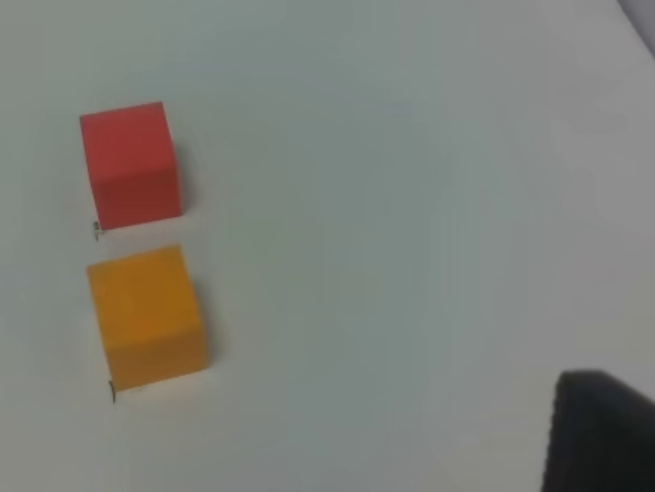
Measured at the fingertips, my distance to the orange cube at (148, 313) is 25.4 centimeters.
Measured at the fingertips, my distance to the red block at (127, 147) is 30.9 centimeters.
